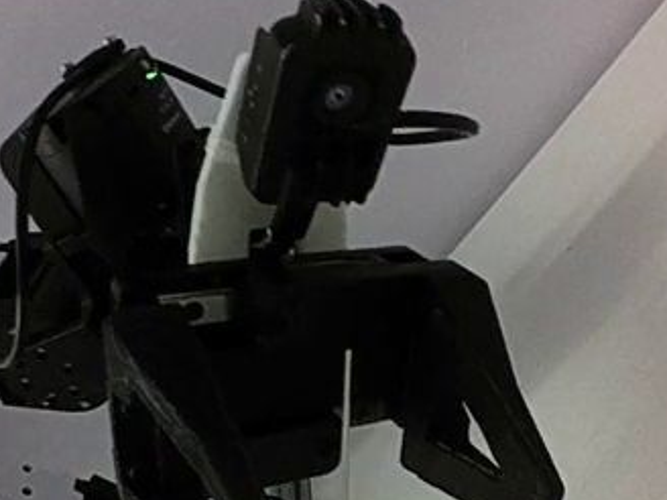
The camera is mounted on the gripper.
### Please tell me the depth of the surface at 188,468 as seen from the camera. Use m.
0.175

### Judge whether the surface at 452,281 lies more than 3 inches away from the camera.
Yes.

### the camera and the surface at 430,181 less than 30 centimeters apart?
No.

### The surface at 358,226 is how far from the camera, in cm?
56.0

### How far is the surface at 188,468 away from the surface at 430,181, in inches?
16.0

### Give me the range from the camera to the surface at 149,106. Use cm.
24.3

